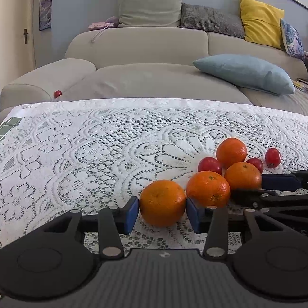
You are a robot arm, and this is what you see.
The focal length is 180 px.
The distance between the camera and the beige sofa seen at <140, 71> comes out to 71 centimetres.
The camera sees the spot at pixel <241, 79> at a depth of 62 centimetres.
Of the spot at pixel <139, 148> and the spot at pixel <281, 119>, the one farther from the camera is the spot at pixel <281, 119>.
A straight line from the beige sofa seen at <140, 71> to the spot at pixel <281, 119> would be 59 centimetres long.
Comparing how far the spot at pixel <113, 193> and the spot at pixel <241, 45> are from the camera, the nearer is the spot at pixel <113, 193>.
The camera is separated from the spot at pixel <71, 294> by 4 centimetres.
The estimated depth of the spot at pixel <303, 197> from the camera is 9 centimetres.
The spot at pixel <241, 45> and the spot at pixel <113, 193> are 131 centimetres apart.
